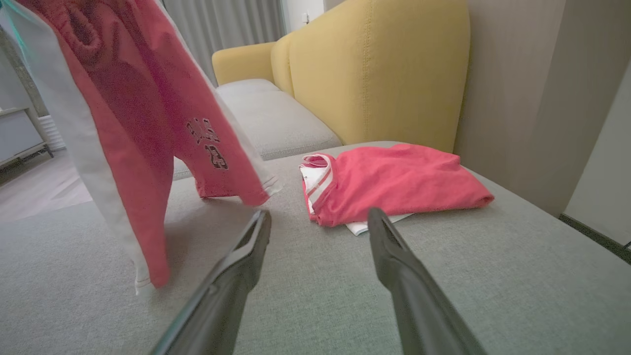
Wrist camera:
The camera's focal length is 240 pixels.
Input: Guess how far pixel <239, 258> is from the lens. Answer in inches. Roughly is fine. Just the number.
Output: 3
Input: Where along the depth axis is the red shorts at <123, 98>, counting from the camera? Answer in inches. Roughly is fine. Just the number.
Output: 8
